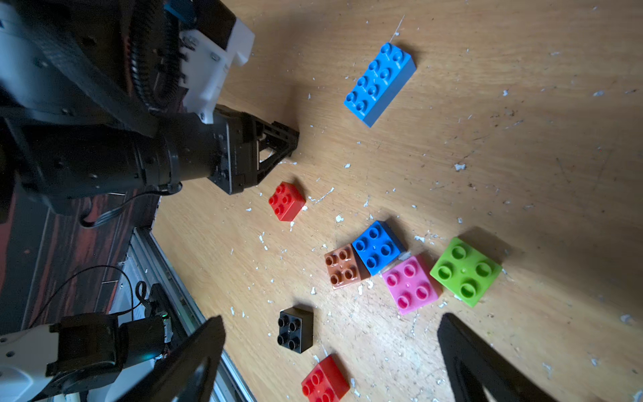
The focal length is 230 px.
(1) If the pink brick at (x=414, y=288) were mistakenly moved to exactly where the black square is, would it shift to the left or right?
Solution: left
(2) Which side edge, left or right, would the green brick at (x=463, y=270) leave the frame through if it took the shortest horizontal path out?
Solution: right
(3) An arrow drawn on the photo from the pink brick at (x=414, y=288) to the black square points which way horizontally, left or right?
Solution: left
